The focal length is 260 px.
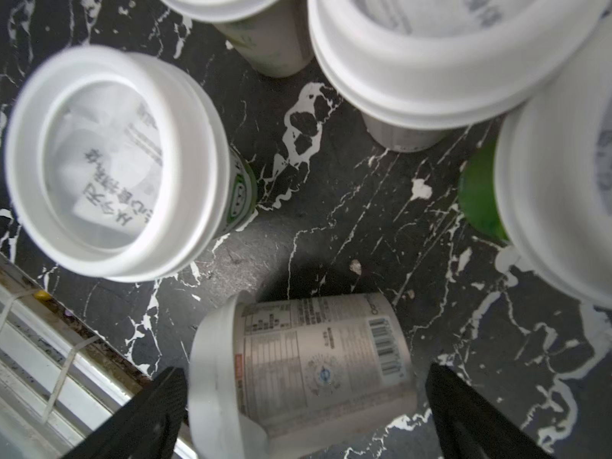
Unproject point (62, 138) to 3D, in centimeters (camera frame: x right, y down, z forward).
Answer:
(-8.6, -3.0, 9.1)

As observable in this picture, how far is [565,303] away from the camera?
12.7cm

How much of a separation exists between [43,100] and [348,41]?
97mm

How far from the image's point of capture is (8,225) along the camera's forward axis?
187mm

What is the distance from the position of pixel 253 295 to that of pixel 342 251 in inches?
2.33

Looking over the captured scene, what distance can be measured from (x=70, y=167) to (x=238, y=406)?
0.309 feet

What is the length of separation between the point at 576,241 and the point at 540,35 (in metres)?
0.046

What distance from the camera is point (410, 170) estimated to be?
0.137 m

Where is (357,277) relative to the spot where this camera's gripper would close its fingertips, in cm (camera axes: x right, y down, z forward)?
(2.8, -2.6, 4.9)

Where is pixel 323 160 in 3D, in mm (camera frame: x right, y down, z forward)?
(10, -36, 145)

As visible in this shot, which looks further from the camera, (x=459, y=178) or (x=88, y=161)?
(x=459, y=178)

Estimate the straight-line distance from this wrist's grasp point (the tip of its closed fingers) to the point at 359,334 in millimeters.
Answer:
24

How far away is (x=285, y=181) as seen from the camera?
0.149 metres

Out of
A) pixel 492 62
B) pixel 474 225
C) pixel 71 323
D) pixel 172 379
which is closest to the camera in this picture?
pixel 492 62

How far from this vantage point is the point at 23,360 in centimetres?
18.9

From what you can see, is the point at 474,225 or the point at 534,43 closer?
the point at 534,43

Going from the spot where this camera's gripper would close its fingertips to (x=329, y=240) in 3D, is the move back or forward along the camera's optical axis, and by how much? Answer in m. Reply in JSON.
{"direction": "forward", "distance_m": 0.051}

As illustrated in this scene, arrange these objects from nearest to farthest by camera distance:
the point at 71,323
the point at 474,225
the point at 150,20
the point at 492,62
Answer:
the point at 492,62 < the point at 474,225 < the point at 150,20 < the point at 71,323

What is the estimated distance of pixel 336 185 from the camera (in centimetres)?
14.4

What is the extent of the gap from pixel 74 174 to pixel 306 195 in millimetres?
99

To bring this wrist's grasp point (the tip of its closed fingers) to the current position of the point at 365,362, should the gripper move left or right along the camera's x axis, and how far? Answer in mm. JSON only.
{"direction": "right", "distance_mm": 21}

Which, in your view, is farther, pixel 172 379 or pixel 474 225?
pixel 474 225

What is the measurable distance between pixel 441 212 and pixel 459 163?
25mm

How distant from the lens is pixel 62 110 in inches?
3.45

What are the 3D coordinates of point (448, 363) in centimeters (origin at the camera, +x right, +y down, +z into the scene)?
(7.7, 6.7, 13.7)

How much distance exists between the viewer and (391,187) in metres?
0.139

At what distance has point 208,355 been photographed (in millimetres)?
90
